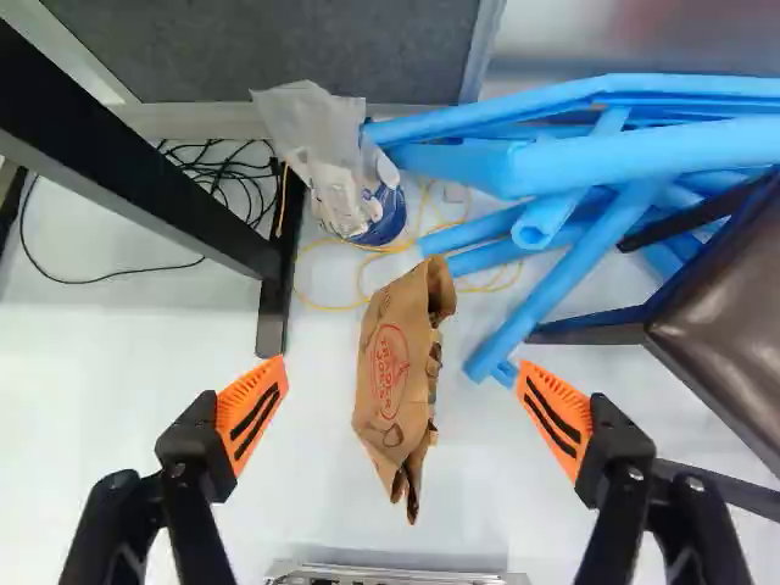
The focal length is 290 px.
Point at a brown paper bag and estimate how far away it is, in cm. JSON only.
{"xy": [399, 354], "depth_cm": 54.2}
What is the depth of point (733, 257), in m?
0.347
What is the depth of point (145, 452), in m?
0.720
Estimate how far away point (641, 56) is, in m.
0.578
